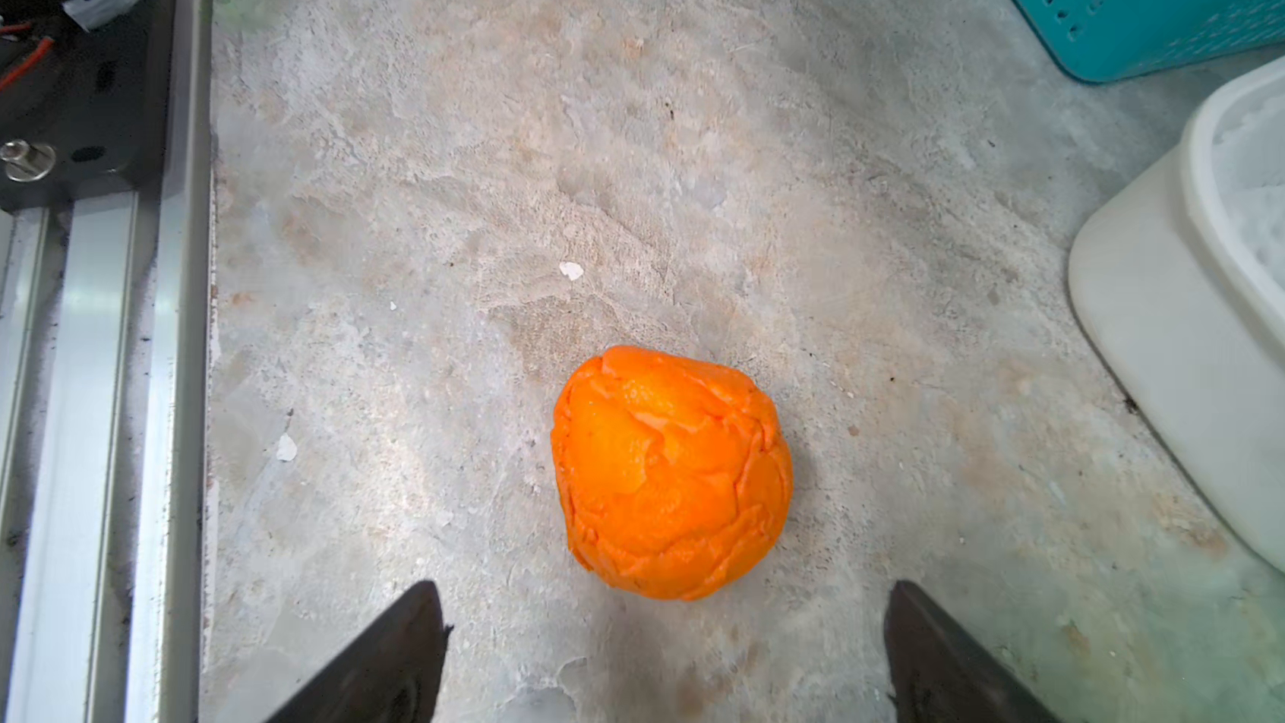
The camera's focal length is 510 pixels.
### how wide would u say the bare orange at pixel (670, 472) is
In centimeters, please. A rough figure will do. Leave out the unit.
6

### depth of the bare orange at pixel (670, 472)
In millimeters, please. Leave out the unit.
116

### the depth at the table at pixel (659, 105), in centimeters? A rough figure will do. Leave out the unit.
23

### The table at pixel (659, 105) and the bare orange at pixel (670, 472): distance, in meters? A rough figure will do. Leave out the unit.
0.17

